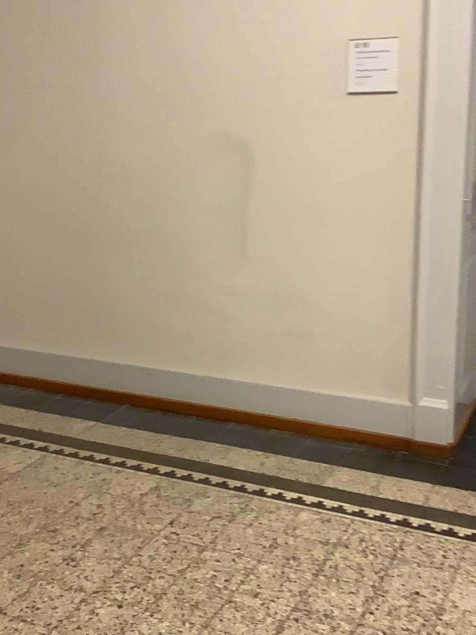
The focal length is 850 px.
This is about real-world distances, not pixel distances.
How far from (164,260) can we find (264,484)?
1250 mm

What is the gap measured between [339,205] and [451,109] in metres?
0.61

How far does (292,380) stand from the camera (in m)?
3.97

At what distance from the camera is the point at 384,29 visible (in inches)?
134

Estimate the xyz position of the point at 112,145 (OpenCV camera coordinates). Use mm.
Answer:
(-609, -838, 4085)

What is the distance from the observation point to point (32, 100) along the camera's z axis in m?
4.23

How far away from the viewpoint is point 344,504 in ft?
10.7

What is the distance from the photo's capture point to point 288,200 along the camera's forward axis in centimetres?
377

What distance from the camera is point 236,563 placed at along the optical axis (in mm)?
2860

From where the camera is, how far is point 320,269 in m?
3.78

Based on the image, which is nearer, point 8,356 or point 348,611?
point 348,611

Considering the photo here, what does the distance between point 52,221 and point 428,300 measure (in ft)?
6.44

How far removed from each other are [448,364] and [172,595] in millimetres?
1610

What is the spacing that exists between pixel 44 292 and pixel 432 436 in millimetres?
2121

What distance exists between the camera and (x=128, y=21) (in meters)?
3.89

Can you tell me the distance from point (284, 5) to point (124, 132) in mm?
986

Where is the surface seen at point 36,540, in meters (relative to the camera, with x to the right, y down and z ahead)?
(-0.71, 0.78, 3.01)

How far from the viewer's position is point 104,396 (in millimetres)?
4368

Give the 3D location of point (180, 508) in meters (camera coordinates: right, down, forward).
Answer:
(-0.22, 0.72, 3.25)
